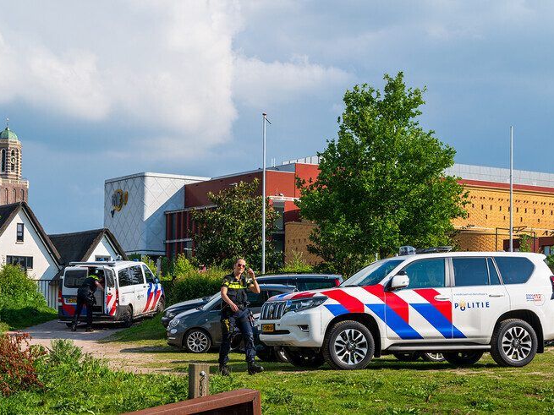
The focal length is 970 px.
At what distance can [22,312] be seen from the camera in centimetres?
3388

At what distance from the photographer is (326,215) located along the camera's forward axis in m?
36.8

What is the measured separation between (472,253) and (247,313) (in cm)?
389

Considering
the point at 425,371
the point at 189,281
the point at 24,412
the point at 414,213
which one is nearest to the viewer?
the point at 24,412

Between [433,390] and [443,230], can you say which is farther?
[443,230]

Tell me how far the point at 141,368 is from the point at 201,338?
4.66 m

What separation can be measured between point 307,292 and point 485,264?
2958 millimetres

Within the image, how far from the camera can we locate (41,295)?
118 feet

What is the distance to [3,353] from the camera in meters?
12.1

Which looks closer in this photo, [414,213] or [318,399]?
[318,399]

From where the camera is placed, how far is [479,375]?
1398cm

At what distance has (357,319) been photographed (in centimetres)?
1531

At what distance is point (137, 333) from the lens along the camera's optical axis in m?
27.6

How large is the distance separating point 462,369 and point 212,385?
514 cm

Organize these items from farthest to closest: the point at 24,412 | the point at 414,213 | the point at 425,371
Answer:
the point at 414,213 > the point at 425,371 > the point at 24,412

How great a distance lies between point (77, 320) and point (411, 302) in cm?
1686

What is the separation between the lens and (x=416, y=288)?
15500 mm

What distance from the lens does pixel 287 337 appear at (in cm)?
1530

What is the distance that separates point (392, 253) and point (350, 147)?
4.35 metres

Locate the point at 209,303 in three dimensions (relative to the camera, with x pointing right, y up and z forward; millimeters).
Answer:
(-1559, -2202, 22376)

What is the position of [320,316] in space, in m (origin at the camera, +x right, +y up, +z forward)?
(0.67, -1.69, 15.03)

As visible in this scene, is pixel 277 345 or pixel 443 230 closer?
pixel 277 345

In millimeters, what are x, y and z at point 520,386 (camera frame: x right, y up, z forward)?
(3062, -2254, 12250)
